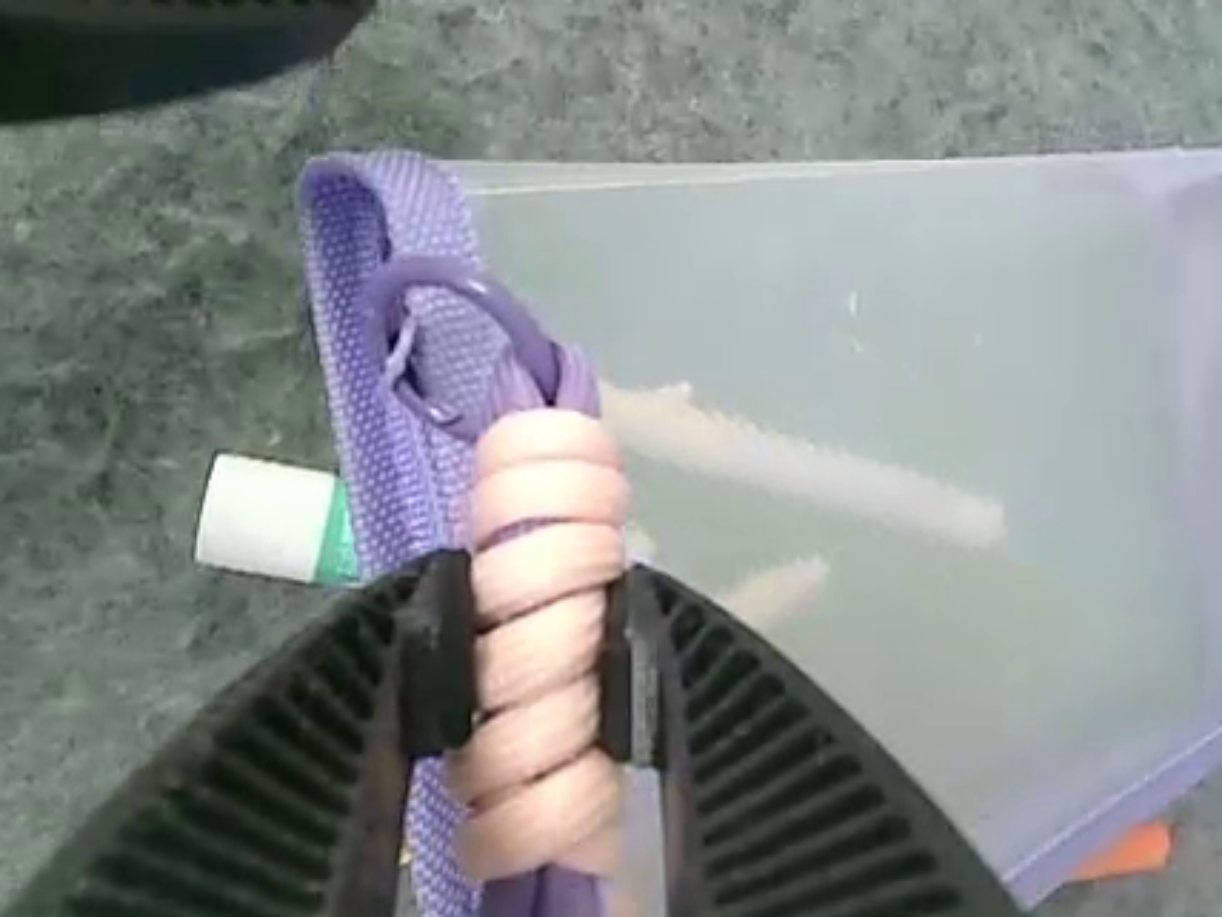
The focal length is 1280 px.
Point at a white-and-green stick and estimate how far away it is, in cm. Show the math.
Pixel: (275, 518)
Endpoints: (269, 579), (291, 467)
Size in pixels = sqrt((291 - 269)**2 + (579 - 467)**2) = 114 px
Real size ~ 2.0 cm
Distance from the camera = focal length * real size / size in pixels = 1280 * 2.0 / 114 = 22.5 cm
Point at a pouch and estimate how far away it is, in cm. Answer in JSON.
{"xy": [917, 418], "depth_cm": 26.2}
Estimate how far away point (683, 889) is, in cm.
9.1
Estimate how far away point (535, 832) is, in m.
0.125
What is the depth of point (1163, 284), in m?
0.297
